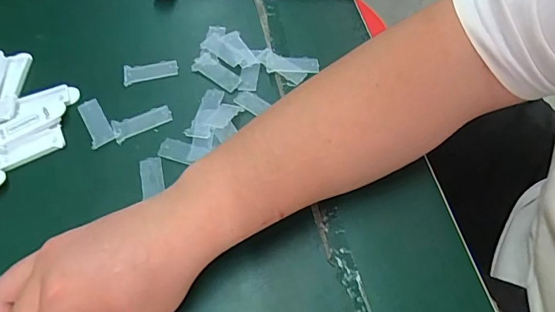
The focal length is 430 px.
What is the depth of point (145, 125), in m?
0.36
